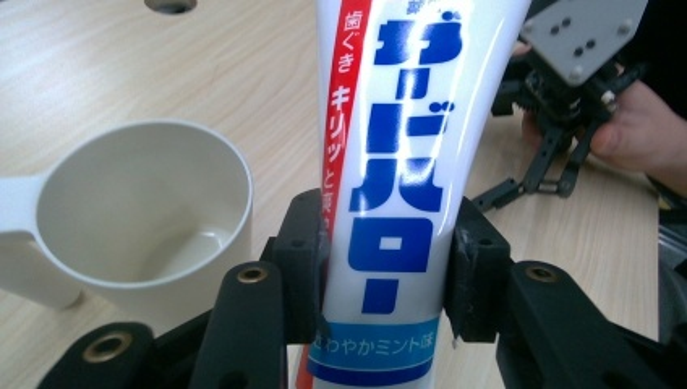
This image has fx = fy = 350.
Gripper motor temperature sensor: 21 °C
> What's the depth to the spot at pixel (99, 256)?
about 0.163 meters
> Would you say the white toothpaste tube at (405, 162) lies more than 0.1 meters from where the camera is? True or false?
false
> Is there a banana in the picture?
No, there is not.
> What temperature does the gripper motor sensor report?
The gripper motor sensor reports a temperature of 21 °C.
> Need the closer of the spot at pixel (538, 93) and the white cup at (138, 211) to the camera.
the white cup at (138, 211)
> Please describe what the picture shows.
A black gripper holds a white tube with blue Japanese lettering and a red stripe above a light wood-grained surface, with a white cup to the left and a person's hand beside a black mechanical device in the background.
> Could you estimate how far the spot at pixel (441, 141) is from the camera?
about 0.079 meters
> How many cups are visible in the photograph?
There is one cup visible.
